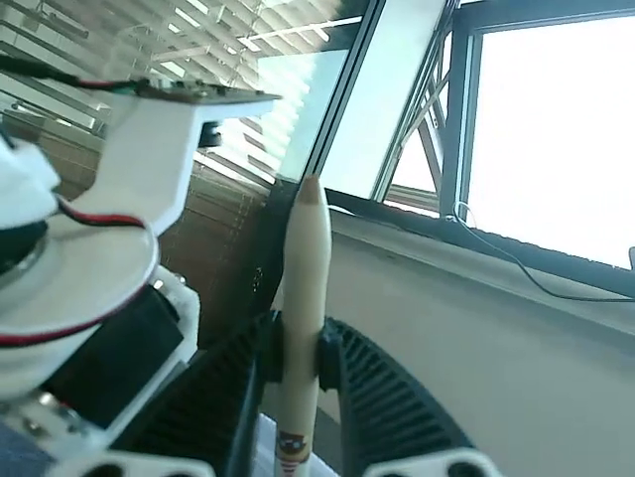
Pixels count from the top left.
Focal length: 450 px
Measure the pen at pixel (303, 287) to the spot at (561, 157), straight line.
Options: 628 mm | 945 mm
628 mm

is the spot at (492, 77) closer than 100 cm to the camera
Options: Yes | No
Yes

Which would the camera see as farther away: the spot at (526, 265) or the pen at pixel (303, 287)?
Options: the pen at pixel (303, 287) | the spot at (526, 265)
the spot at (526, 265)

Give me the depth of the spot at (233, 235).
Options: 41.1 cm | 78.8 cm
78.8 cm

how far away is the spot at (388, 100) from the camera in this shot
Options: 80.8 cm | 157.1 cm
80.8 cm

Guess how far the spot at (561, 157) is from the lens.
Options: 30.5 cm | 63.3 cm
63.3 cm

